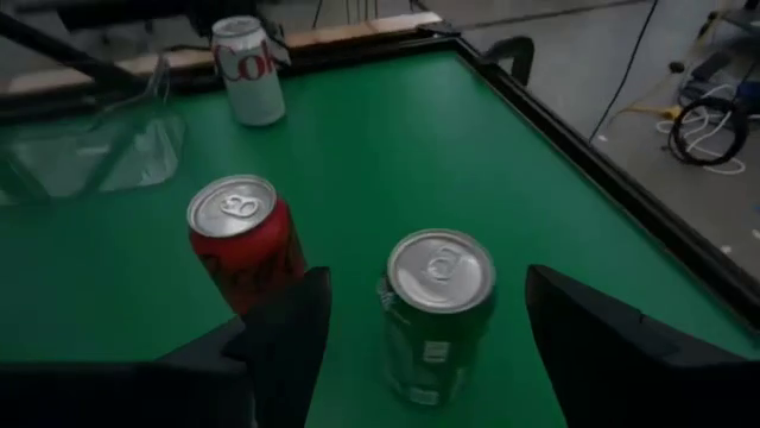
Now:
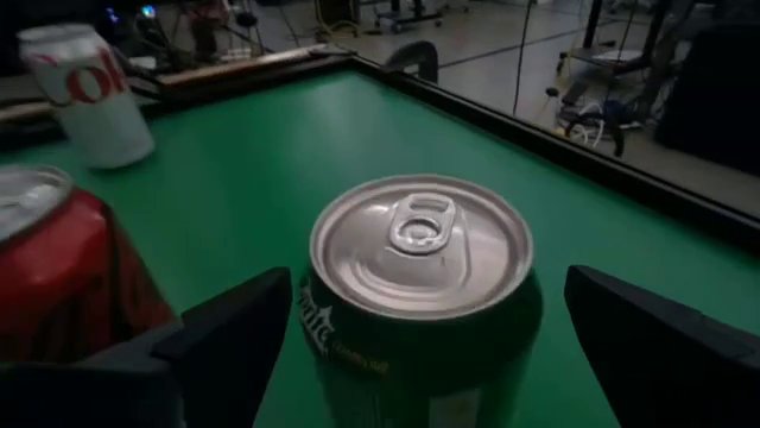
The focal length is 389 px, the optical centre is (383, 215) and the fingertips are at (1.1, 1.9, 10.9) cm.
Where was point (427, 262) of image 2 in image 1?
[440, 283]
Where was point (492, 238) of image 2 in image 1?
[474, 273]
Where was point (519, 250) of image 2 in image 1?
[485, 281]
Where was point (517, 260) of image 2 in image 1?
[484, 286]
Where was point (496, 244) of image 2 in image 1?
[476, 277]
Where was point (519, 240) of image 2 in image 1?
[487, 280]
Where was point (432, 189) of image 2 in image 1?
[455, 242]
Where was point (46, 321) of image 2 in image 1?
[262, 262]
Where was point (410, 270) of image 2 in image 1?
[431, 285]
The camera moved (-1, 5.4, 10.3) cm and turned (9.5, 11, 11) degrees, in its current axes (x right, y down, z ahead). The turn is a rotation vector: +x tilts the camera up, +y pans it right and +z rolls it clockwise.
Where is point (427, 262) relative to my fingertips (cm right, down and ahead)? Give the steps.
Match in image 1: (440, 283)
Lens distortion: small
With the camera's turn undone = (440, 283) rotated by (-9.5, -11, -11) degrees = (385, 345)
Disparity in y = 345 − 262 = 83 px
Pixels from centre = 345 − 215 = 130 px
Depth = (focal length × move down − pixels from centre × move ahead) / disparity = (389 × 5.4 − 130 × 10.3) / 83 = (2100.6 − 1339) / 83 = 761.6 / 83 = 9.2 cm
Right of the camera = (x − centre x) × depth / focal length = (427 − 383) × 9.2 / 389 = 1.0 cm
Down from the camera = (y − centre y) × depth / focal length = (262 − 215) × 9.2 / 389 = 1.1 cm
Offset = (right, down, depth) − fingertips = (1.0, 1.1, 9.2) − (1.1, 1.9, 10.9) = (-0.1, -0.8, -1.7) cm
Would the fingertips close on that exact spot? maybe
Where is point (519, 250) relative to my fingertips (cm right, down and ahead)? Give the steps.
Match in image 1: (485, 281)
Lens distortion: small
With the camera's turn undone = (485, 281) rotated by (-9.5, -11, -11) degrees = (428, 332)
Disparity in x = 428 − 519 = -91 px
Pixels from centre = 428 − 383 = 45 px
Depth = (focal length × move right − pixels from centre × move ahead) / disparity = (389 × (-1) − 45 × 10.3) / (-91) = (-389 − 463.5) / (-91) = -852.5 / (-91) = 9.4 cm
Right of the camera = (x − centre x) × depth / focal length = (519 − 383) × 9.4 / 389 = 3.3 cm
Down from the camera = (y − centre y) × depth / focal length = (250 − 215) × 9.4 / 389 = 0.8 cm
Offset = (right, down, depth) − fingertips = (3.3, 0.8, 9.4) − (1.1, 1.9, 10.9) = (2.2, -1.1, -1.5) cm
Would the fingertips close on that exact spot? maybe
